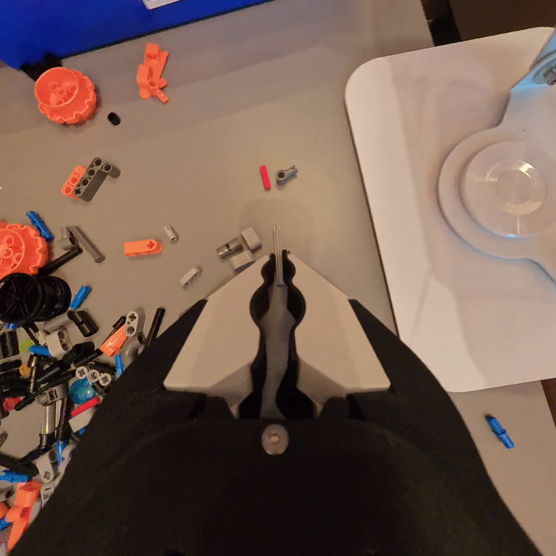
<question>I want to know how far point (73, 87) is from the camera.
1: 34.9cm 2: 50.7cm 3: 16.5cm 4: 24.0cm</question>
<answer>3</answer>
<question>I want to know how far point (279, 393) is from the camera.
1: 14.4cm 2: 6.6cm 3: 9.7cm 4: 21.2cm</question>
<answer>1</answer>
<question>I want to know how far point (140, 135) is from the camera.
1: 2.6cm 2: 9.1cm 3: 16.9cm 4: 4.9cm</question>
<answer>3</answer>
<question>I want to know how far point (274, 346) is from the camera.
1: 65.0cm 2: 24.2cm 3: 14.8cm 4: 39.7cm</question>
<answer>3</answer>
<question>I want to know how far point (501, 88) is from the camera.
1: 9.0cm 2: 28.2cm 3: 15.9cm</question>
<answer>3</answer>
